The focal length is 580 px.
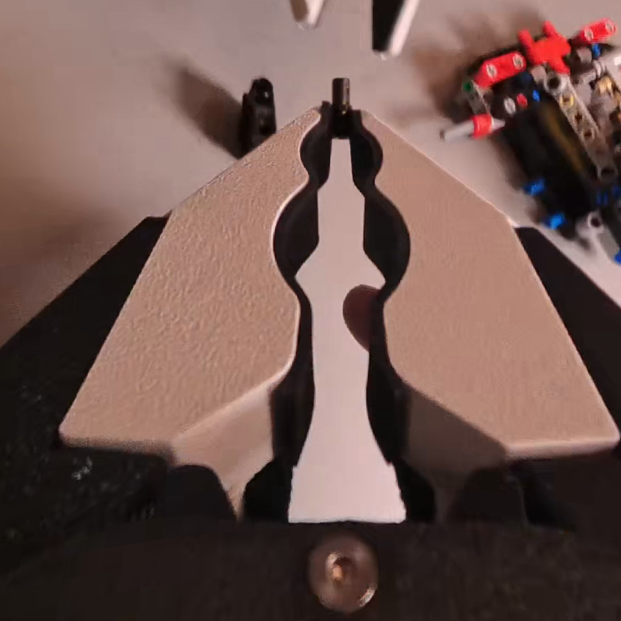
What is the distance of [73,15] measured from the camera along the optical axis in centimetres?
19.2

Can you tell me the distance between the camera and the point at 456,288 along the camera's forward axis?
0.274 ft

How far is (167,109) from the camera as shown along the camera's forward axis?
197 mm

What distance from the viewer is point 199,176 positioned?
19.7 centimetres

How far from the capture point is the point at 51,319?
83 mm

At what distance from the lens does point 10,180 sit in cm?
18.0

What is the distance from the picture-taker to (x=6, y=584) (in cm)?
5.8

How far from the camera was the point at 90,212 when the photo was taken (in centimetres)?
18.5
